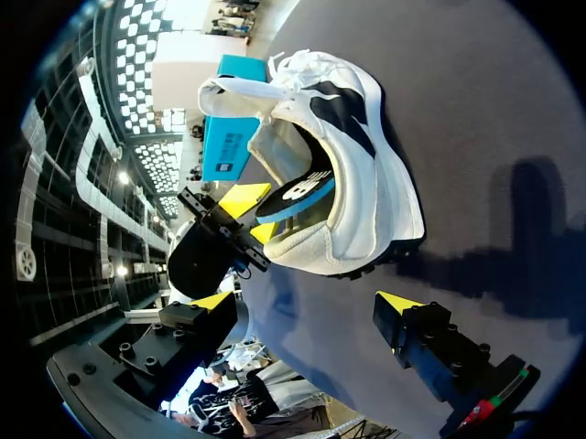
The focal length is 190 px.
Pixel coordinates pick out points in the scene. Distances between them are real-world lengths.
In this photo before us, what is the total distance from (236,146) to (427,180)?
496mm

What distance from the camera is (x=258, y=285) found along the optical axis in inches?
22.36

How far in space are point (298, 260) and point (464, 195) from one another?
136 mm

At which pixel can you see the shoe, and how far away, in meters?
[366, 175], 0.123 meters

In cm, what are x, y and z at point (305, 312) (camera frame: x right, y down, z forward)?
(0.0, 16.4, 33.4)

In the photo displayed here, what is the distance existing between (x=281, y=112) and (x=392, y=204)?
0.108 meters

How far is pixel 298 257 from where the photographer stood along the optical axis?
117mm

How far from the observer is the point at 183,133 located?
202.63 inches

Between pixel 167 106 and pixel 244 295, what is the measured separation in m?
6.166

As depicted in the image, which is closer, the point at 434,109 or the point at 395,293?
the point at 434,109

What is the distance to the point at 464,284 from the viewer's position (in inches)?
4.41

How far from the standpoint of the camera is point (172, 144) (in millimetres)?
5196

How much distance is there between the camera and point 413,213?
0.470ft

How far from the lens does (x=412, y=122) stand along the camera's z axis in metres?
0.141

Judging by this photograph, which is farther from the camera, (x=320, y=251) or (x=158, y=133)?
(x=158, y=133)

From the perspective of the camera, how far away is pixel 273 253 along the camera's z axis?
4.72 inches

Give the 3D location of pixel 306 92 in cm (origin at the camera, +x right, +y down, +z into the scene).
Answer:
(0.1, -11.8, 14.3)

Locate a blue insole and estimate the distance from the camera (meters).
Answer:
(298, 196), 0.123 meters

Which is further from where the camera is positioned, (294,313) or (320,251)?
(294,313)
